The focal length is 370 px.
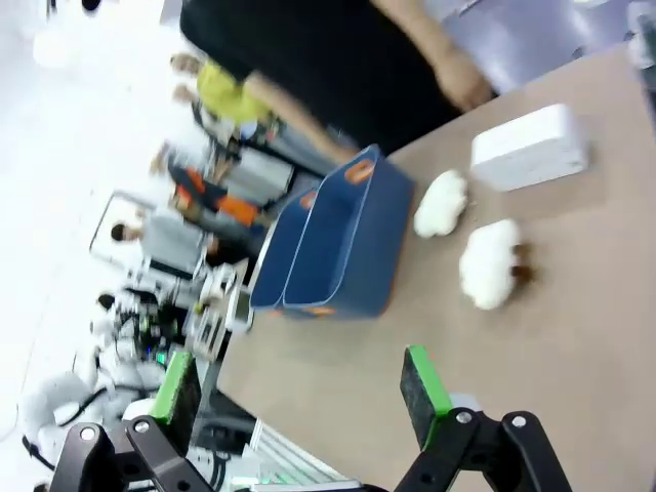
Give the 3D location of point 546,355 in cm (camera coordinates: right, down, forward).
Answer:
(21.0, 9.8, 30.8)

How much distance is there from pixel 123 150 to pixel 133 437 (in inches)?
206.13

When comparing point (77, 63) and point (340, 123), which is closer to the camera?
point (340, 123)

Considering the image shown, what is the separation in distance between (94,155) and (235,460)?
4653mm

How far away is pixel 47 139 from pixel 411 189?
16.876 ft

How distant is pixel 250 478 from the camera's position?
90.3 centimetres

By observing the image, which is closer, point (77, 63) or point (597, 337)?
point (597, 337)

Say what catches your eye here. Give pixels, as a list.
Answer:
- baskets [338, 241]

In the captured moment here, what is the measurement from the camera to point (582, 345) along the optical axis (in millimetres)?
278

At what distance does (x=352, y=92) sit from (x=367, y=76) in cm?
5.0

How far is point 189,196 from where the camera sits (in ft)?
12.17

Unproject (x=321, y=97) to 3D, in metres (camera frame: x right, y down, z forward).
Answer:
(-0.016, -0.334, 0.751)

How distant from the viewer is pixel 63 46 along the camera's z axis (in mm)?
3437

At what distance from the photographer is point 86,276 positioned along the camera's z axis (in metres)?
3.98

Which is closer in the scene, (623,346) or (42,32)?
(623,346)

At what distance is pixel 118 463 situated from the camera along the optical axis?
0.08m

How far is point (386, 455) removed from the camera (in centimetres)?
42.4

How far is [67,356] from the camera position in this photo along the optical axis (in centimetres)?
366.6
